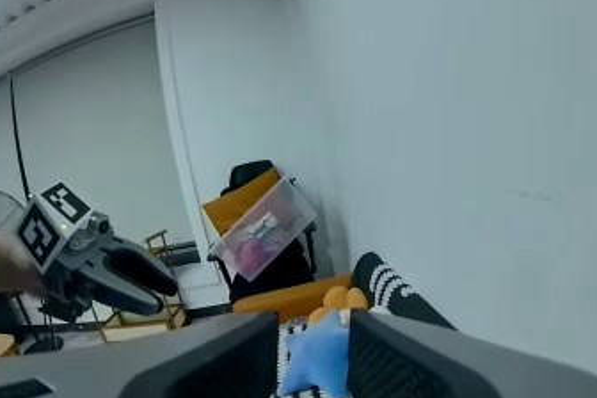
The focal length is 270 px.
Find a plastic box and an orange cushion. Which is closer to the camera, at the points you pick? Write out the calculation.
Plastic box: pixel (281, 214), depth ≈ 151.3 cm
Orange cushion: pixel (222, 210), depth ≈ 169.5 cm
Compare the depths: 151.3 < 169.5
Closer: plastic box
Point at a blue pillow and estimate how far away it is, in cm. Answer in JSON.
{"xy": [317, 352], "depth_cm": 78.2}
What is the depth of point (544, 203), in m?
0.319
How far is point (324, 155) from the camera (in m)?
1.950
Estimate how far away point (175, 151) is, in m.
1.906
